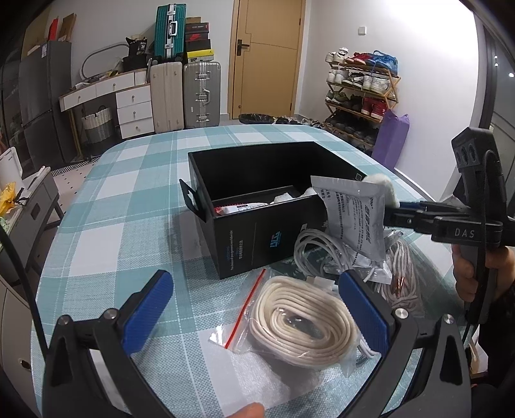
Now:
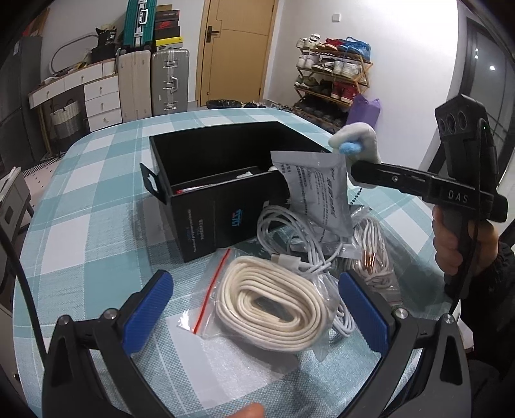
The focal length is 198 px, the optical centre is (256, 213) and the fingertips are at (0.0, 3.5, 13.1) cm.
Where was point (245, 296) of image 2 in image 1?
[278, 314]
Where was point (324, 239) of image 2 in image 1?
[356, 262]
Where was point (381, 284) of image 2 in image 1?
[407, 307]
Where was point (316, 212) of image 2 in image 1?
[351, 236]
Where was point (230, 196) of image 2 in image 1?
[270, 218]
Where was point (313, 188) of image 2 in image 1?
[350, 214]
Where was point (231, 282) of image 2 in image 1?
[265, 300]
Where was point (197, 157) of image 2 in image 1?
[235, 175]
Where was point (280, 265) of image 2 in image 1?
[315, 285]
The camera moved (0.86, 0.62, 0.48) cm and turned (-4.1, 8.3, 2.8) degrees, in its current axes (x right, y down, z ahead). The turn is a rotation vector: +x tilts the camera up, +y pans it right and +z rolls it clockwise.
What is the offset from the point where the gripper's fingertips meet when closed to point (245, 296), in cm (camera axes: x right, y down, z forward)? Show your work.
Match in image 1: (278, 314)
Lens distortion: too large to triangulate
Depth by eye ≈ 12.1 cm
Right of the camera ≈ -0.7 cm
Down from the camera ≈ 5.4 cm
Offset = (right, down, depth) - fingertips = (-0.7, 5.4, 12.1) - (0.0, 3.5, 13.1) = (-0.7, 1.9, -1.0) cm
Would the fingertips close on that exact spot? maybe
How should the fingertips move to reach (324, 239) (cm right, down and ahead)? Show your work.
Match in image 1: (356, 262)
Lens distortion: too large to triangulate
Depth by eye ≈ 16.9 cm
Right of the camera ≈ 6.1 cm
Down from the camera ≈ 2.3 cm
Offset = (right, down, depth) - fingertips = (6.1, 2.3, 16.9) - (0.0, 3.5, 13.1) = (6.1, -1.2, 3.8) cm
Would the fingertips close on that exact spot? no
